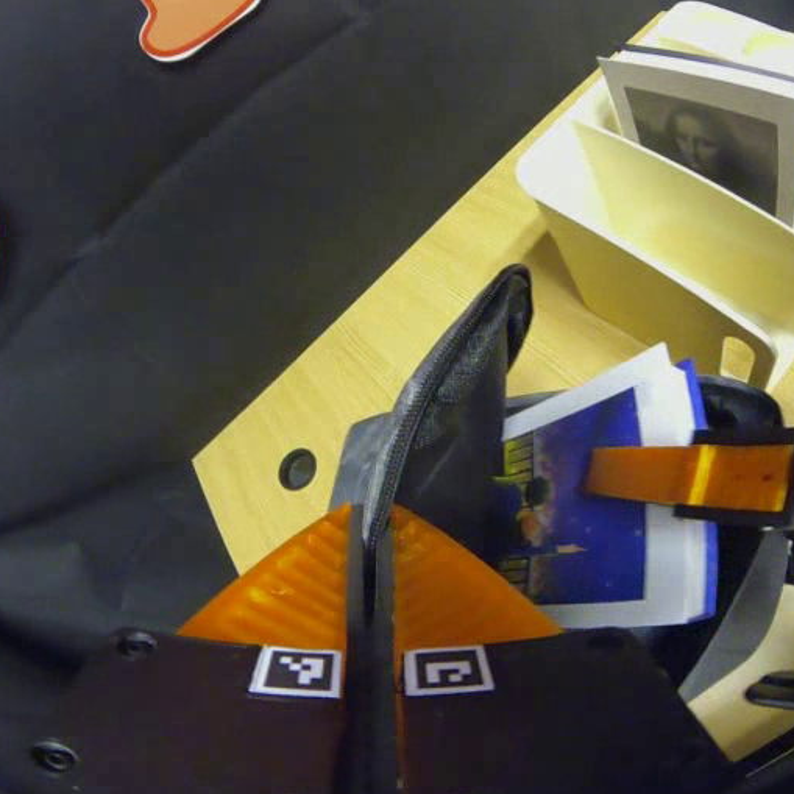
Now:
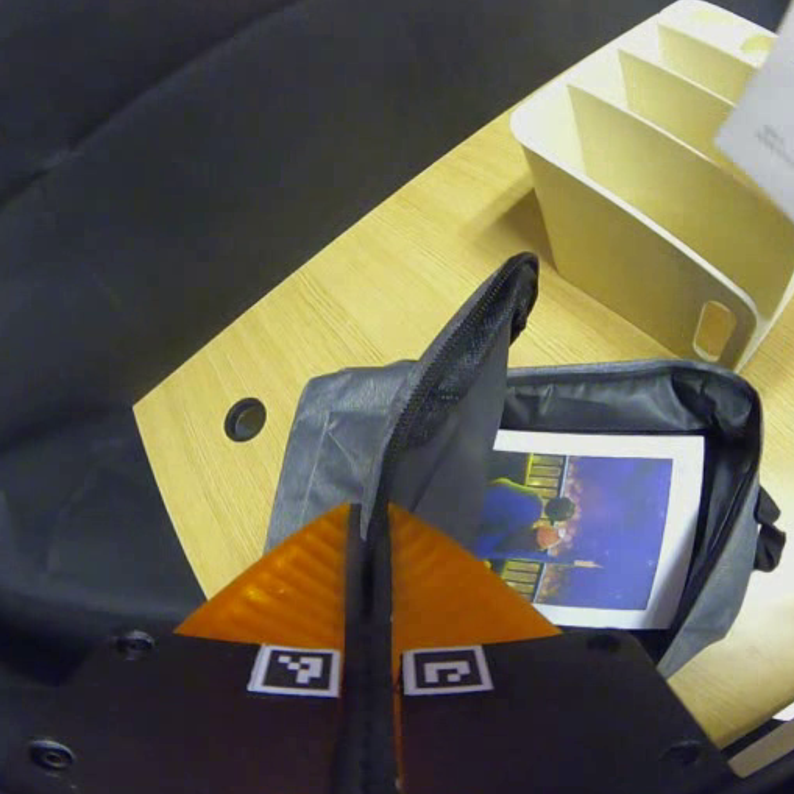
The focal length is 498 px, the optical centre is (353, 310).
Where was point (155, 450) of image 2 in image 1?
[215, 499]
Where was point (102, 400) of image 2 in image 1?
[161, 456]
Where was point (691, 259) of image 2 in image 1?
[708, 301]
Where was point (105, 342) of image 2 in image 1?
[158, 404]
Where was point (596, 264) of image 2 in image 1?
[620, 302]
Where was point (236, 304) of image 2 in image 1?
[280, 358]
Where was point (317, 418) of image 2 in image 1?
[357, 460]
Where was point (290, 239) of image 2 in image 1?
[325, 292]
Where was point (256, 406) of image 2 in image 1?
[307, 456]
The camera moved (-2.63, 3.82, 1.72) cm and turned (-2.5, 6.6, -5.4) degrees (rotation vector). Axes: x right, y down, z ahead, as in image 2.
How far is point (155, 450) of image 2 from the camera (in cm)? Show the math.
Match in image 1: (215, 499)
Lens distortion: too large to triangulate
Depth by eye ≈ 56.9 cm
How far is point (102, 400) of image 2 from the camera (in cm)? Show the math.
Match in image 1: (161, 456)
Lens distortion: too large to triangulate
Depth by eye ≈ 56.7 cm
